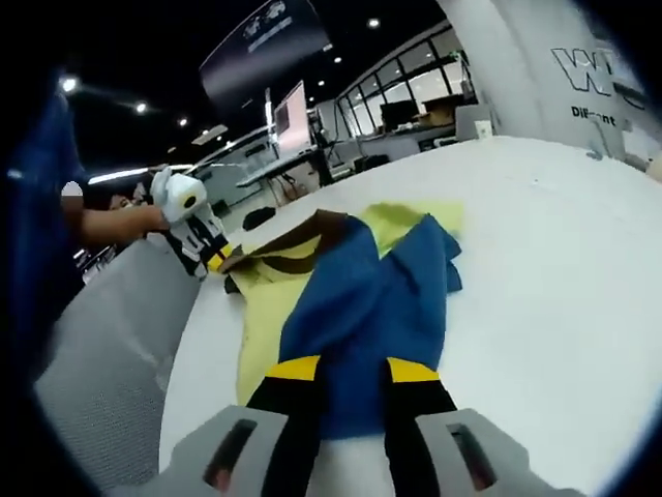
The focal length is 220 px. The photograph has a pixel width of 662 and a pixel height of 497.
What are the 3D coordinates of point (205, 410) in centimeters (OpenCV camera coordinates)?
(-14.4, 15.6, 15.3)

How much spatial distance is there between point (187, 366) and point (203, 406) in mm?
79

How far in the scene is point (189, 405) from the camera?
154 mm

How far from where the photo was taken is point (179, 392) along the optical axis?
0.17 meters

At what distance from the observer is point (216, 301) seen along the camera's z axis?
0.37 metres

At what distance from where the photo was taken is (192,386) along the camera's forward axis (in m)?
0.18

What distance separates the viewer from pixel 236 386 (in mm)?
186

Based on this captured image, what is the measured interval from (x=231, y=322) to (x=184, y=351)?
9.3 centimetres

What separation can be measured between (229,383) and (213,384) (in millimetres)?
22

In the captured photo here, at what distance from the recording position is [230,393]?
17.9 cm

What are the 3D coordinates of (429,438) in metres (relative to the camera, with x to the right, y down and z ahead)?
(0.025, 0.053, 0.045)

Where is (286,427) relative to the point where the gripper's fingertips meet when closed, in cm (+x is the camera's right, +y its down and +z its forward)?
(-3.0, -0.1, -7.3)

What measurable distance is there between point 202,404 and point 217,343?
108 millimetres

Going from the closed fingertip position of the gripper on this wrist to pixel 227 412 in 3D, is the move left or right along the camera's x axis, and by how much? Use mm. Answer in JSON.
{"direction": "left", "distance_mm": 52}

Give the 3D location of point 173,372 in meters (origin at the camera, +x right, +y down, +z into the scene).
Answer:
(-0.225, 0.148, 0.195)

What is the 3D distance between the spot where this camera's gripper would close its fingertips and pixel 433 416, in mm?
75

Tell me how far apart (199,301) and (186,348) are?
14.6 cm

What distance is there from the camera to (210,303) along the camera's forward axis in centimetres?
35.8

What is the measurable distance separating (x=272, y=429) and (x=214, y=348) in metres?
0.26

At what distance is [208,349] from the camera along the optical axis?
244mm

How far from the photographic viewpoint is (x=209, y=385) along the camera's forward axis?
7.31 inches
